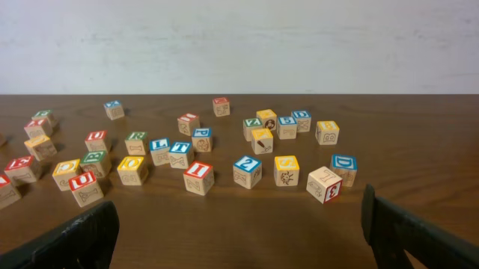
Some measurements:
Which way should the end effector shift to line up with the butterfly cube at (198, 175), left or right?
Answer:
left
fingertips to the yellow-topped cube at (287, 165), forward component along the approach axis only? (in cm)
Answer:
21 centimetres
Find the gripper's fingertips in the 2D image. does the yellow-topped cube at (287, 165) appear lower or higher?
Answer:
higher
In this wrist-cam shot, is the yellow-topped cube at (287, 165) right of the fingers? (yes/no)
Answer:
yes
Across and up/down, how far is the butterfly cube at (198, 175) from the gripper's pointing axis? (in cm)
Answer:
left 5 centimetres / down 11 centimetres
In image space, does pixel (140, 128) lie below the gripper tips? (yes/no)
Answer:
no
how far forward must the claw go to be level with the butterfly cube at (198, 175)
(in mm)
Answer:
193 millimetres
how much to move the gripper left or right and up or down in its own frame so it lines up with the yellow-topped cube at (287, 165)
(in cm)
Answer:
right 7 centimetres / down 10 centimetres
